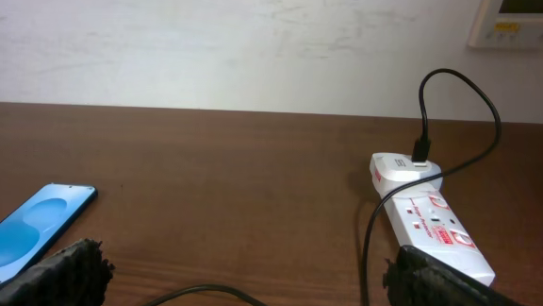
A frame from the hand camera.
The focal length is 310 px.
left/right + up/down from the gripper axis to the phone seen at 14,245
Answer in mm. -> left 240 mm, then down 148 mm
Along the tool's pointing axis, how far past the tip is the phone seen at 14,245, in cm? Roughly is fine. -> 16 cm
